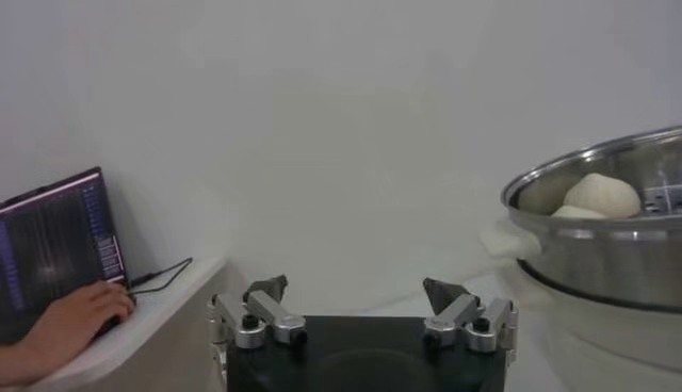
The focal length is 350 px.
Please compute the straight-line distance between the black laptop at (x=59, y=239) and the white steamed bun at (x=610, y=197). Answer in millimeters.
approximately 928 millimetres

